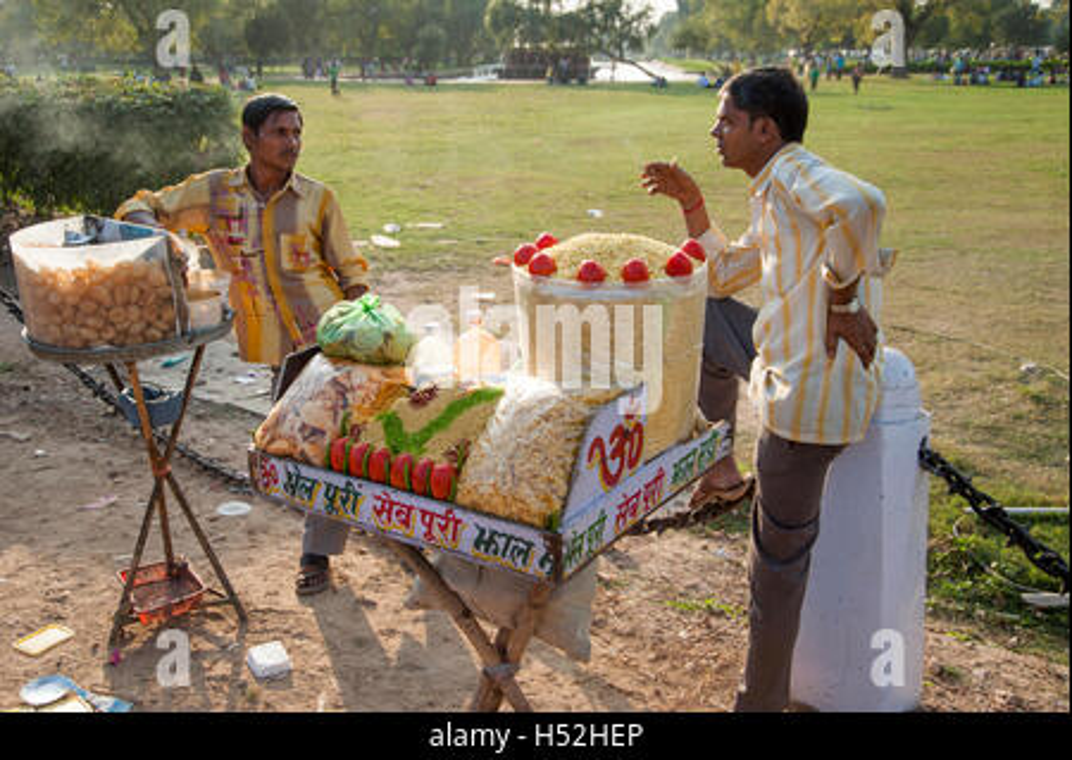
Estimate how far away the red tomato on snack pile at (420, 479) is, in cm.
219.7
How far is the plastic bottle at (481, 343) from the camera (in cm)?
256.1
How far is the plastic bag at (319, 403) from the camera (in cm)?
242.0
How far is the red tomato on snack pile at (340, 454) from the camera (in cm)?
230.4
